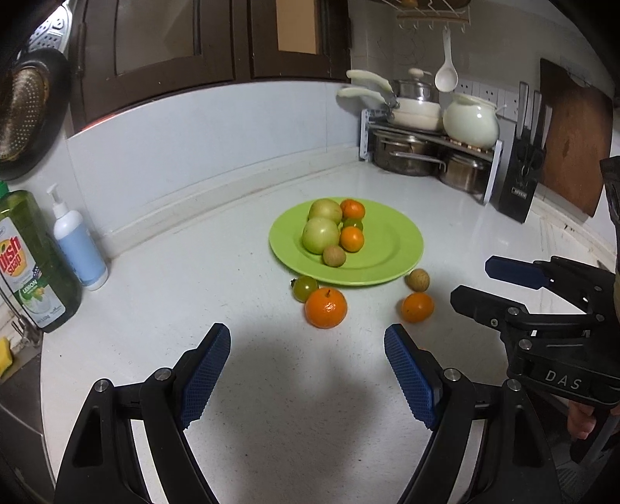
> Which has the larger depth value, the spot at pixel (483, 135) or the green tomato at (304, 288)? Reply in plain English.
Given the spot at pixel (483, 135) and the green tomato at (304, 288), the farther one from the lens is the spot at pixel (483, 135).
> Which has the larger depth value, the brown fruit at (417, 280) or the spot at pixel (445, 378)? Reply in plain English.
Given the brown fruit at (417, 280) and the spot at pixel (445, 378), the farther one from the lens is the brown fruit at (417, 280).
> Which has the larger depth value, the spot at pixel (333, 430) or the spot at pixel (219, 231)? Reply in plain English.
Given the spot at pixel (333, 430) and the spot at pixel (219, 231), the farther one from the lens is the spot at pixel (219, 231).
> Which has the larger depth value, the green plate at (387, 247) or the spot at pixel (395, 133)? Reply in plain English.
Given the green plate at (387, 247) and the spot at pixel (395, 133), the farther one from the lens is the spot at pixel (395, 133).
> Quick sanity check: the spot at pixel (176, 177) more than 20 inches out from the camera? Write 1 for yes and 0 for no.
0
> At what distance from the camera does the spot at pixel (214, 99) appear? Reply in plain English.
The picture puts the spot at pixel (214, 99) at a depth of 13.6 inches.
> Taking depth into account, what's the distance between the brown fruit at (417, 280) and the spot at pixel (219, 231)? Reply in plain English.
The Euclidean distance from the brown fruit at (417, 280) to the spot at pixel (219, 231) measures 12.3 inches.
